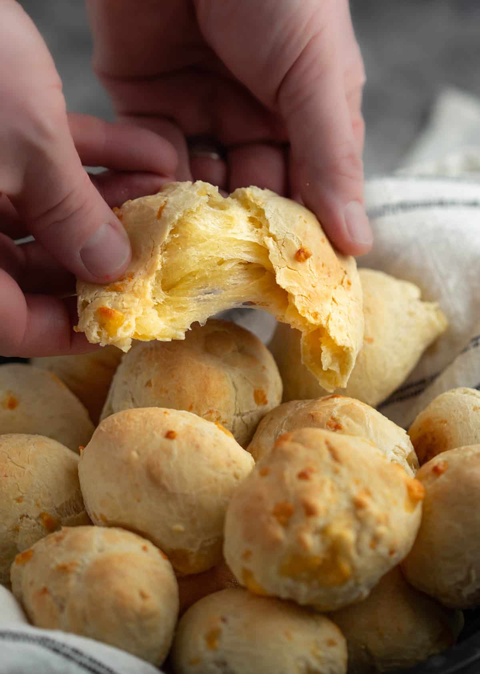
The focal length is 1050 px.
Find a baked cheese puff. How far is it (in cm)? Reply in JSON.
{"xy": [228, 273], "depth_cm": 28.6}
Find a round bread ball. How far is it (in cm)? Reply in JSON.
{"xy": [321, 519], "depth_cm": 22.3}
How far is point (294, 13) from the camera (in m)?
0.33
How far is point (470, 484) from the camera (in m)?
0.24
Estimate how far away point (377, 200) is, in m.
0.40
